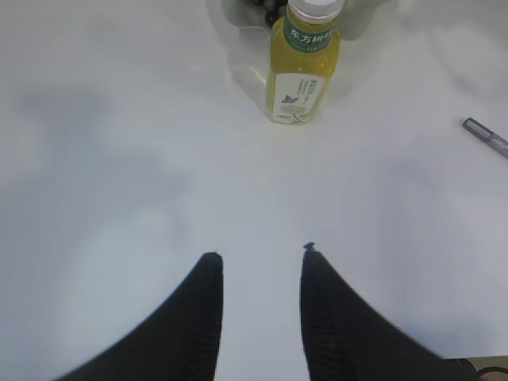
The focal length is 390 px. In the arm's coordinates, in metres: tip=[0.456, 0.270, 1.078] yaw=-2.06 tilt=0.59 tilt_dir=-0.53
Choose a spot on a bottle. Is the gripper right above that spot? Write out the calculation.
Bottle: at (305, 40)
Spot straight below the gripper: (249, 270)
Gap right in the image ≈ 0.040 m
Gap up in the image ≈ 0.178 m
Image right, in the arm's axes = (cos(yaw), sin(yaw)) = (cos(-2.06), sin(-2.06)) = (-0.470, -0.883)
Image up, in the arm's axes = (-sin(yaw), cos(yaw)) = (0.883, -0.470)
Move = gap right × image right + gap up × image up = 0.040 × (-0.470, -0.883) + 0.178 × (0.883, -0.470) = (0.138, -0.119) m
Target = tip + move = (0.456, 0.270) + (0.138, -0.119) = (0.594, 0.151) m
Length of the move = √(0.138² + (-0.119)²) = 0.182 m
Lined up (within 0.02 m)? 0.182 ≥ 0.02, so no
